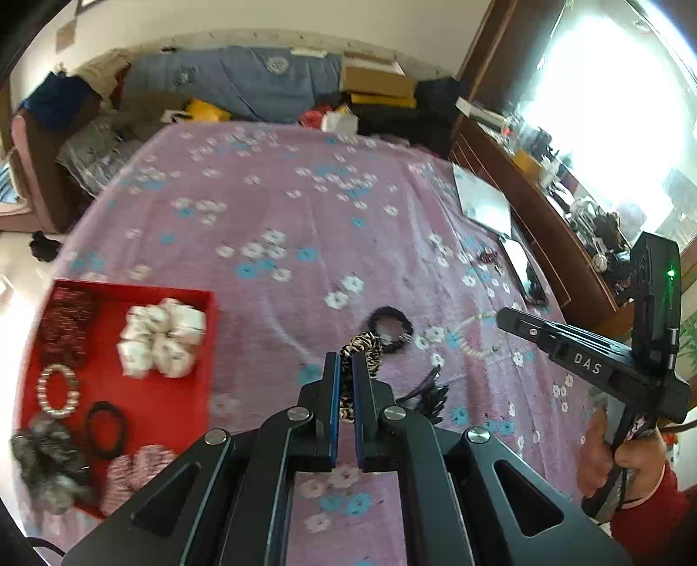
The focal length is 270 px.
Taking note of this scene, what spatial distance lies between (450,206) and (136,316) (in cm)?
55.5

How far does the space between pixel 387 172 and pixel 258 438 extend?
0.548m

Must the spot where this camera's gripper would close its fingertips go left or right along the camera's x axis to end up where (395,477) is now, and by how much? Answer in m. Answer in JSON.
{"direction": "right", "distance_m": 0.047}

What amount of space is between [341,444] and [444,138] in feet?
4.713

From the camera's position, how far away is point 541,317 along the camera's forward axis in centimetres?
40.0

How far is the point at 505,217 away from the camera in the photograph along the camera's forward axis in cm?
54.4

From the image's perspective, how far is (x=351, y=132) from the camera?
1017mm

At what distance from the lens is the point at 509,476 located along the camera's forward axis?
0.048m

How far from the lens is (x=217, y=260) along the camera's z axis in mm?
296

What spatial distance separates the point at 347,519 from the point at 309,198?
421mm

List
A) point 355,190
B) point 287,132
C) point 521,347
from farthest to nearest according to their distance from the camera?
point 287,132 → point 355,190 → point 521,347

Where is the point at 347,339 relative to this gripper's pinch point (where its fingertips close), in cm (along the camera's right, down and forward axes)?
(0.1, 1.8, 15.3)

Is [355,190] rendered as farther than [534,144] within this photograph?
No

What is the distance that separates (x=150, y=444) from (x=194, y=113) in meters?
1.521

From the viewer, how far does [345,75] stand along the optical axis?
91.9cm

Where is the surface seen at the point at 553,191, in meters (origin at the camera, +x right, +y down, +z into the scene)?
(0.642, -0.309, 0.611)

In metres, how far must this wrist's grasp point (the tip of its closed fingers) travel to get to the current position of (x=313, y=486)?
0.153

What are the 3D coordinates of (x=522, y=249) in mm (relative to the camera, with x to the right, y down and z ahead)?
(382, -90, 491)

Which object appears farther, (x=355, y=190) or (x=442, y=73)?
(x=442, y=73)

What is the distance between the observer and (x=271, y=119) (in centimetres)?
121.9

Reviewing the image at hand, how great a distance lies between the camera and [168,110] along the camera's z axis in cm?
99.0

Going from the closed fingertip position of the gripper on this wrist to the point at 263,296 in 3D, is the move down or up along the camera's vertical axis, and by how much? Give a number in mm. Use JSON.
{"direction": "up", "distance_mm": 29}

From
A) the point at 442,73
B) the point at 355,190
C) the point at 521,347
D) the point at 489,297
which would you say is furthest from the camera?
the point at 442,73

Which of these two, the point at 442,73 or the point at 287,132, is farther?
the point at 442,73

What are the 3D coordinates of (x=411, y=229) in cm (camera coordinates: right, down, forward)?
(10.6, -10.0, 42.1)

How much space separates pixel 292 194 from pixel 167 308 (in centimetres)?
26.2

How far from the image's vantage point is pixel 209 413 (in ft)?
0.662
